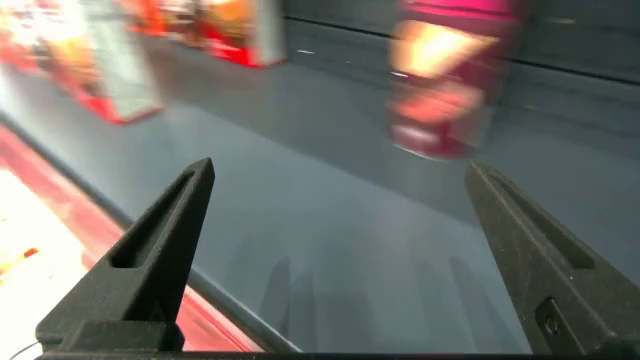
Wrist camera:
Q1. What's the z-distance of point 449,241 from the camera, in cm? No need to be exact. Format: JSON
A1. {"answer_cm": 24}

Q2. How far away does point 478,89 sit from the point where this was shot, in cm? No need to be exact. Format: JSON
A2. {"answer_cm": 26}

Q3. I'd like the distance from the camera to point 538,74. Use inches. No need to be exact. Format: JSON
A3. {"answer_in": 13}

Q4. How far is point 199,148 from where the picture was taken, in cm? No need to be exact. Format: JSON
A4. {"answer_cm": 31}

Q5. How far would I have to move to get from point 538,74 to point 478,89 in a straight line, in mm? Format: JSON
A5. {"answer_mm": 110}

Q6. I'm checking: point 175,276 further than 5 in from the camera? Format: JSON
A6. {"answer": false}

